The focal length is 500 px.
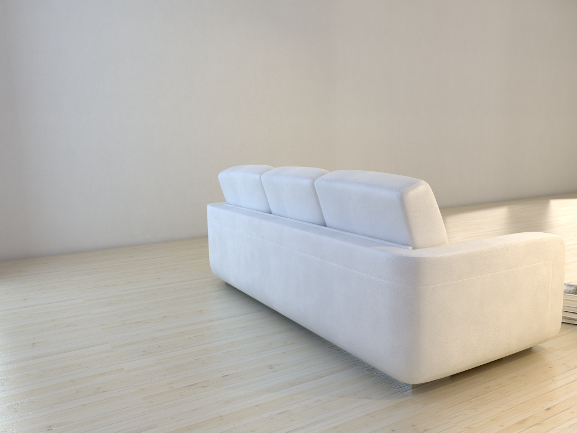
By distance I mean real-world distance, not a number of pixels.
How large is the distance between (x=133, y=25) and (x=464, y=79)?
4.67 metres

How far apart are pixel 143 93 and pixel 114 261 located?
1711 millimetres

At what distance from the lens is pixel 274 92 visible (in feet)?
18.7

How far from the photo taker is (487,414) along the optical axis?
1.81 metres

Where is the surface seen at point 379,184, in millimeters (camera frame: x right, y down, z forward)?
(372, -130, 2044)

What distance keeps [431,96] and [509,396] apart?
5620 mm

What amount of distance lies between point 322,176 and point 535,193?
23.3 feet

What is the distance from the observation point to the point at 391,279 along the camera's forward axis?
190cm

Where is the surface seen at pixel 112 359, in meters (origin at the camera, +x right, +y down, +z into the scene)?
(-0.83, 0.67, 2.36)

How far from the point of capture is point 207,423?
1798 mm

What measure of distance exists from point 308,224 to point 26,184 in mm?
3175

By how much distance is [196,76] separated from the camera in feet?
17.1

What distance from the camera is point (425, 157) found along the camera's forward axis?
698cm

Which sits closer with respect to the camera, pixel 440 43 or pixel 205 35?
pixel 205 35

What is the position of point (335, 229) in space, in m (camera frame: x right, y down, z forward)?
(0.22, 0.06, 2.38)

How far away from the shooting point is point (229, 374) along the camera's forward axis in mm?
2176

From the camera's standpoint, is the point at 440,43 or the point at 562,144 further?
the point at 562,144

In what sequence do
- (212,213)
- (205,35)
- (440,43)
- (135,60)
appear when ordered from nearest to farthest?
(212,213)
(135,60)
(205,35)
(440,43)

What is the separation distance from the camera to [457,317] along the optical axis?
1923 mm

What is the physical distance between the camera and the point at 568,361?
2229 millimetres

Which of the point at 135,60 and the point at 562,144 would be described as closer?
the point at 135,60

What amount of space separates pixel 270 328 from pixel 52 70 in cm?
335

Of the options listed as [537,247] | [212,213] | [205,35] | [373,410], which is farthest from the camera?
[205,35]
